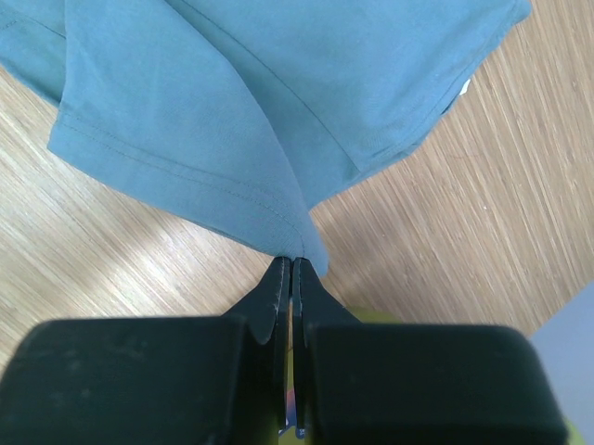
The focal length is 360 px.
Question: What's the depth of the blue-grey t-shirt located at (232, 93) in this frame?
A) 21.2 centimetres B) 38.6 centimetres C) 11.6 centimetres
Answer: A) 21.2 centimetres

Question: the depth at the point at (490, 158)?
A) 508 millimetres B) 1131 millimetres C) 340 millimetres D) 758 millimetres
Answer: C) 340 millimetres

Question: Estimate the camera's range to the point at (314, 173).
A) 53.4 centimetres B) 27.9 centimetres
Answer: B) 27.9 centimetres

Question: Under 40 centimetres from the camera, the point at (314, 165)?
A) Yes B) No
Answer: A) Yes

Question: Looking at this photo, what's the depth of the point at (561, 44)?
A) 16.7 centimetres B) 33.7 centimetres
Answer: B) 33.7 centimetres

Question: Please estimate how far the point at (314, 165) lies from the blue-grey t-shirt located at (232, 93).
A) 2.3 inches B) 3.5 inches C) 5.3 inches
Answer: B) 3.5 inches

